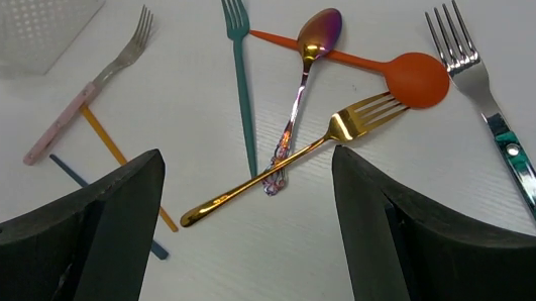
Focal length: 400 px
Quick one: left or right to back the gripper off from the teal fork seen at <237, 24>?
right
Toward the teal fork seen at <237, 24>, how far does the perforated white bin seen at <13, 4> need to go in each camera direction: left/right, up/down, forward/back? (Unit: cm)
right: 22, down: 2, back: 2
